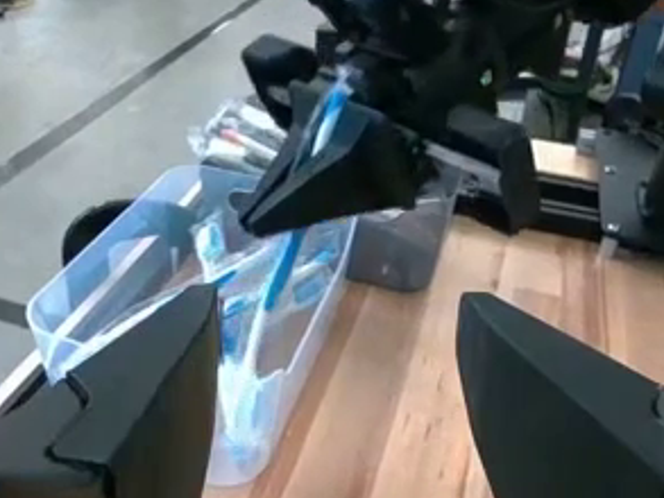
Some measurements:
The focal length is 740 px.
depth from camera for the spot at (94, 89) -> 303.5 centimetres.
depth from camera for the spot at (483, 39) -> 36.0 centimetres.
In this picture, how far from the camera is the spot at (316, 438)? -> The depth is 42.5 centimetres.
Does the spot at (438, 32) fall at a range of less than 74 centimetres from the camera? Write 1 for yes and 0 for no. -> 1
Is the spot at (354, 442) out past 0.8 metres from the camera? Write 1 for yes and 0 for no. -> 0
